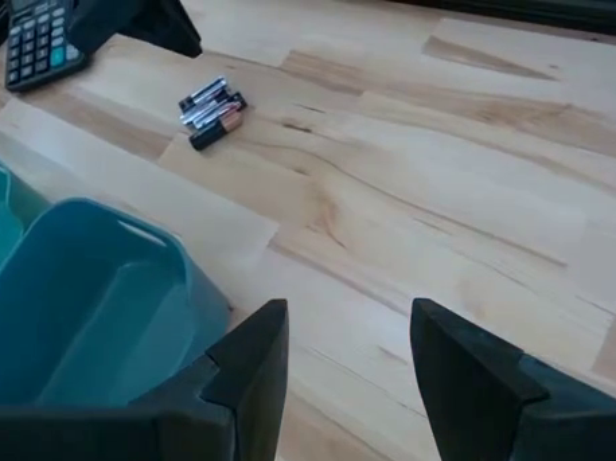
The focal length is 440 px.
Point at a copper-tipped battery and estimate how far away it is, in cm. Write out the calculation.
Position in the image: (214, 132)
Opposite edges: (192, 145), (241, 114)
Span in pixels = sqrt((241 - 192)^2 + (145 - 114)^2) = 58 px
Physical span ≈ 5.1 cm
Depth = focal length * physical span / span in pixels = 440 * 5.1 / 58 = 38.7 cm
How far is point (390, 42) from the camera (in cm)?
37.4
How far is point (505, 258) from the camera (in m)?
0.270
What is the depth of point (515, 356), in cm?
7.3
